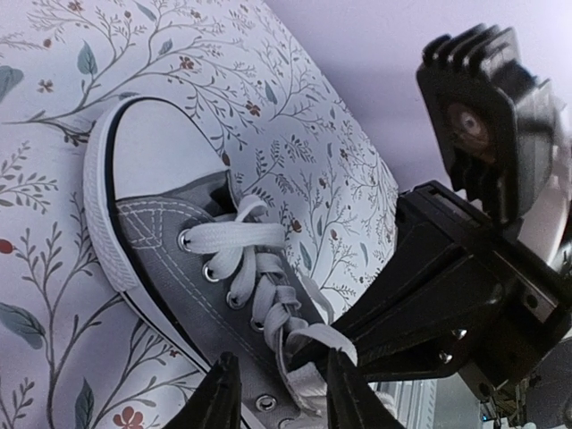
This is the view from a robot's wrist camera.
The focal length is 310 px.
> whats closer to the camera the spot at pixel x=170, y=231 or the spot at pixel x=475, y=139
The spot at pixel x=475, y=139
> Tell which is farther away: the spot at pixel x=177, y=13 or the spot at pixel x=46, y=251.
The spot at pixel x=177, y=13
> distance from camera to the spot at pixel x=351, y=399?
Roughly 65 mm
